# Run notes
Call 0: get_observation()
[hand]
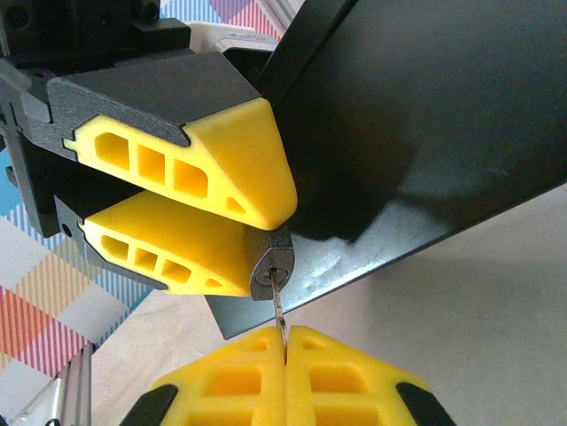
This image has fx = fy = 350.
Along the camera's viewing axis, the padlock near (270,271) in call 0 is 10.9 cm out.
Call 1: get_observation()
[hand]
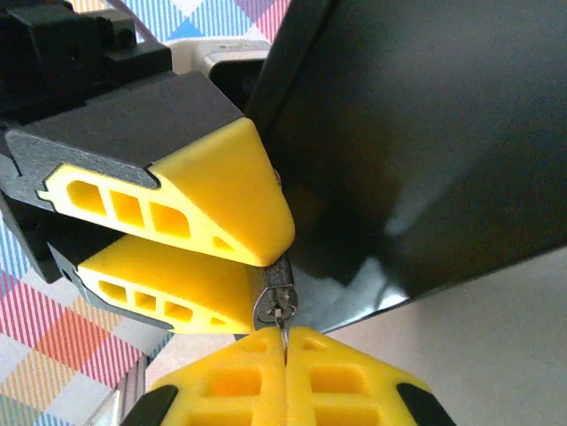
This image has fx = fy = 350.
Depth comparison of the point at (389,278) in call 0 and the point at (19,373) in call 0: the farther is the point at (19,373) in call 0.
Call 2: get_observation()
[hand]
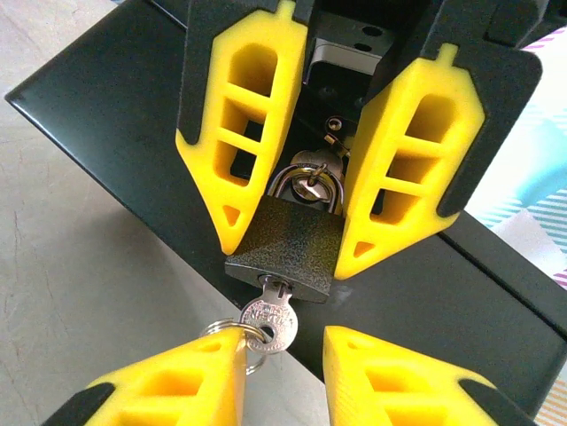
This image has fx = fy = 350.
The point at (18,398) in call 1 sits 59.6 cm from the camera.
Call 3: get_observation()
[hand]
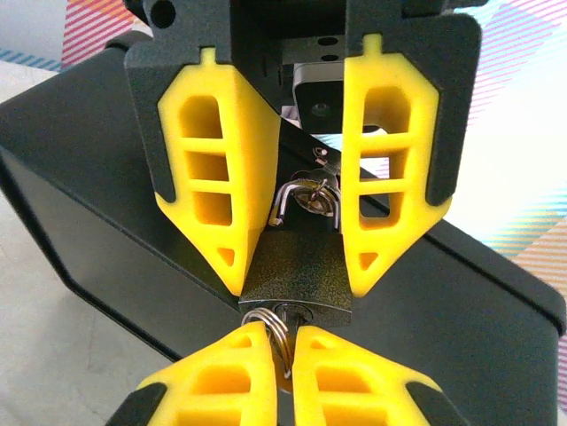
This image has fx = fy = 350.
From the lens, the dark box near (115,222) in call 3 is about 12.6 cm away.
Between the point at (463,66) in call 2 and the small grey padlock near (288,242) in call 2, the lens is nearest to the point at (463,66) in call 2.
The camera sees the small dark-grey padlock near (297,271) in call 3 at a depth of 10.1 cm.
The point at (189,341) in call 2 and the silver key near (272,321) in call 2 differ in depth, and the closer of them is the silver key near (272,321) in call 2.
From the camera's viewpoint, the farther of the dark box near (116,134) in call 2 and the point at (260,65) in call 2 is the dark box near (116,134) in call 2.
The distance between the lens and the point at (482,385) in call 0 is 19.9 cm.
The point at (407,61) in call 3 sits 6.8 cm from the camera.
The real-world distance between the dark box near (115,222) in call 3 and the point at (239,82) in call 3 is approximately 7.6 cm.
